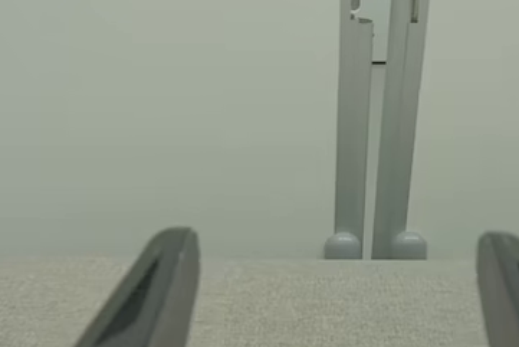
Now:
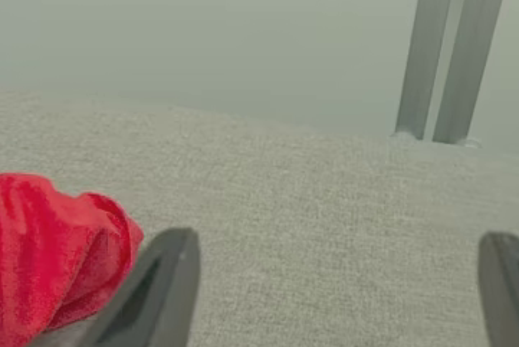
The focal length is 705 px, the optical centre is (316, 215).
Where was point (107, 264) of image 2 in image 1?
out of view
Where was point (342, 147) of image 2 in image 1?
[265, 286]
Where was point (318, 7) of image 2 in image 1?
[240, 125]
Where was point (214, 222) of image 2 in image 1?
out of view
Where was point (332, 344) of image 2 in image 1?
out of view
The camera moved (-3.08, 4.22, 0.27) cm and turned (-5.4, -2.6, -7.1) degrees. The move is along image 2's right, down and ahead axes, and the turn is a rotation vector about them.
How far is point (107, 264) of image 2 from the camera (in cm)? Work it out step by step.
In image 1: out of view, so can't triangulate
Depth ≈ 27.3 cm
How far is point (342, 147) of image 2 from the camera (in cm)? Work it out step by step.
In image 1: (265, 286)
Lens distortion: small
With the camera's turn undone = (265, 286) rotated by (5.4, 2.6, 7.1) degrees = (293, 215)
Parallax in y = 215 − 147 = 68 px
Pixels from centre = 215 − 215 = 0 px
Depth = (focal length × move down − pixels from centre × move ahead) ÷ parallax = (705 × 4.22 − 0 × 0.27) ÷ 68 = (2975.1 − 0) ÷ 68 = 2975.1 ÷ 68 = 43.8 cm
